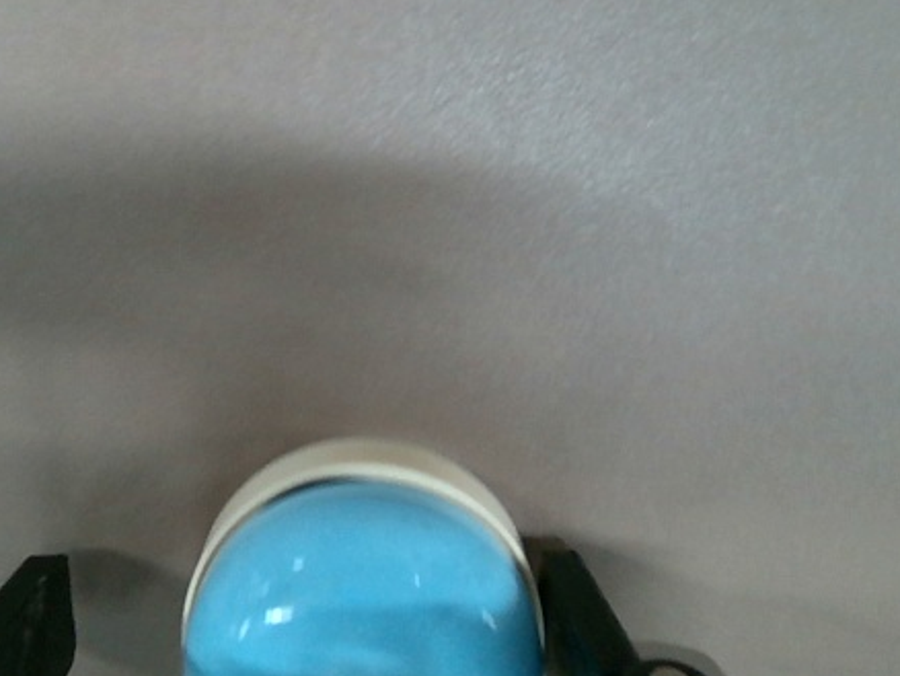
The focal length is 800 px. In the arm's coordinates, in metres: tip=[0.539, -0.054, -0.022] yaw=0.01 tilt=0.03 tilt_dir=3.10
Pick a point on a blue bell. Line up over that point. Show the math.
Blue bell: pixel (360, 629)
Going straight down, the gripper lands at: (303, 568)
Gap right in the picture ≈ 0.013 m
Gap up in the picture ≈ 0.012 m (measured in the arm's xy plane; from this camera angle, the point appears below the landing spot)
Picture right, in the arm's axes = (cos(yaw), sin(yaw)) = (cos(0.01), sin(0.01)) = (1.000, 0.010)
Picture up, in the arm's axes = (-sin(yaw), cos(yaw)) = (-0.010, 1.000)
Move = gap right · picture right + gap up · picture up = 0.013 · (1.000, 0.010) + 0.012 · (-0.010, 1.000) = (0.013, 0.012) m
Target = tip + move = (0.539, -0.054) + (0.013, 0.012) = (0.552, -0.042) m
Length of the move = √(0.013² + 0.012²) = 0.018 m
Already lined up (within 0.02 m)? 0.018 < 0.02, so yes
